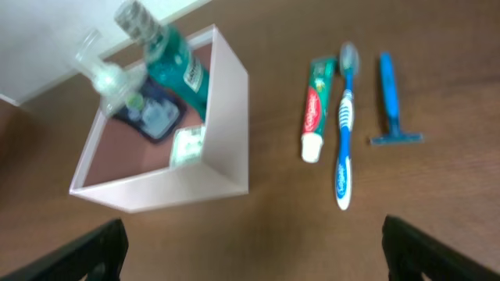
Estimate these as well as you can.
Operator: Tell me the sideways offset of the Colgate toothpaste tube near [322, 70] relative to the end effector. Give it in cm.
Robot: Right: 9.1 cm.
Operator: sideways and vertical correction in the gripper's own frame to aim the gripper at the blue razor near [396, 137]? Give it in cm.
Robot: Right: 14.1 cm, down: 2.7 cm.
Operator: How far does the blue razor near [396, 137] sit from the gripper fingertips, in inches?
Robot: 8.1 in.
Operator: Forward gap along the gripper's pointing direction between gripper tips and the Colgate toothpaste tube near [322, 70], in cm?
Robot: 24.9 cm.
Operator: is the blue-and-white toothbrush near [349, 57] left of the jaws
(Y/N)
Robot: N.
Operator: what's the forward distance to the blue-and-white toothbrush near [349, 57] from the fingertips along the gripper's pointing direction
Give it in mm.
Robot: 235 mm.
